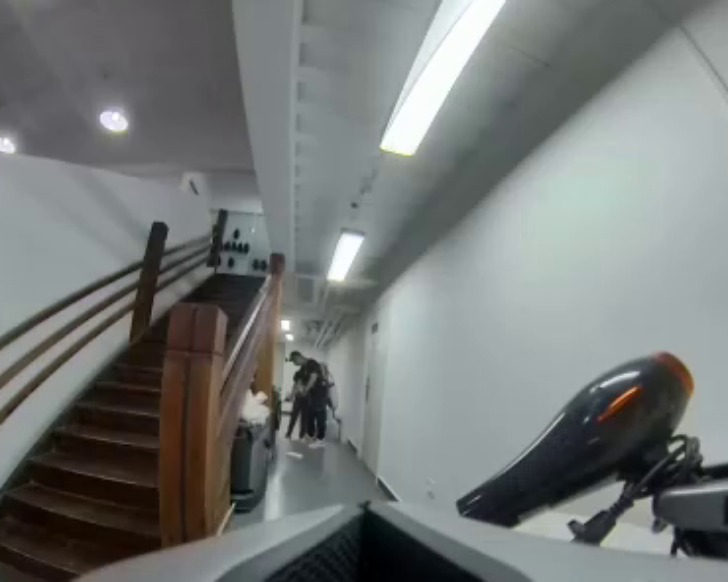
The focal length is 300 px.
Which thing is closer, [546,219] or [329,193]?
[546,219]

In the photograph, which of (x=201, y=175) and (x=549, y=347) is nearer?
(x=549, y=347)

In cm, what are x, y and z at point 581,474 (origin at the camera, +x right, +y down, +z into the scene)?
(18.5, 14.2, 18.3)

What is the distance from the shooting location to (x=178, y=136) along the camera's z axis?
4.755 m

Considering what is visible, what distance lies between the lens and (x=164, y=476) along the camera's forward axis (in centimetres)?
71.7

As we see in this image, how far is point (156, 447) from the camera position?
1354mm

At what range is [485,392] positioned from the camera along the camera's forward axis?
4.526 ft

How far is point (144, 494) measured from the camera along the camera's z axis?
1092 mm

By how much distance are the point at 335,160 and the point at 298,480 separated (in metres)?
2.904

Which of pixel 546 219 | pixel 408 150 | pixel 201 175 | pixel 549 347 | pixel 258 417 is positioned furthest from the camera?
pixel 201 175

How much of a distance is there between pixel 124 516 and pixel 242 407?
1.194 metres

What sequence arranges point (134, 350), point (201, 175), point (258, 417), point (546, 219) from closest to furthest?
point (546, 219) < point (258, 417) < point (134, 350) < point (201, 175)

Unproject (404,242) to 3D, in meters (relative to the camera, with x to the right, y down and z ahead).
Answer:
(0.436, -0.530, 3.275)

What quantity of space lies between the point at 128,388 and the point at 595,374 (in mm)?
2786

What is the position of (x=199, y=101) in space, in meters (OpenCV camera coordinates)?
(-2.481, -3.104, 4.107)

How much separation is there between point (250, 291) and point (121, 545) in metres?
3.854

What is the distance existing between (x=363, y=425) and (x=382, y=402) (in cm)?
84.2

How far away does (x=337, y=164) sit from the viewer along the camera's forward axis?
85.80 inches

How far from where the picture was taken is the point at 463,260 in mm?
1895

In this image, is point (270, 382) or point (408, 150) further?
point (270, 382)

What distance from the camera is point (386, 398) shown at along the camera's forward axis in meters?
2.955

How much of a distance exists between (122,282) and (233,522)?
2445mm

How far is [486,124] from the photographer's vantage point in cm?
169.9
